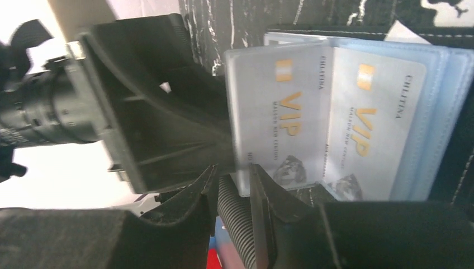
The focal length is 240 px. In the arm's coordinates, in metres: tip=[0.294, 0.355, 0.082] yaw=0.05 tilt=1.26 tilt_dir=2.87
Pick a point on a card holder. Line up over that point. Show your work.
Card holder: at (461, 152)
Where the gripper would land: (275, 158)
Offset right in the image ≈ 0.070 m
Offset up in the image ≈ 0.045 m
Image right, in the arm's axes = (cos(yaw), sin(yaw)) = (cos(0.05), sin(0.05)) = (0.999, 0.050)
Image up, in the arm's axes = (-sin(yaw), cos(yaw)) = (-0.050, 0.999)
Move = offset right · image right + offset up · image up = 0.070 · (0.999, 0.050) + 0.045 · (-0.050, 0.999) = (0.068, 0.048) m
Goal = tip + move = (0.294, 0.355) + (0.068, 0.048) = (0.362, 0.403) m
Length of the move = √(0.068² + 0.048²) = 0.083 m
Lined up to begin with (within 0.02 m)? 0.083 ≥ 0.02, so no
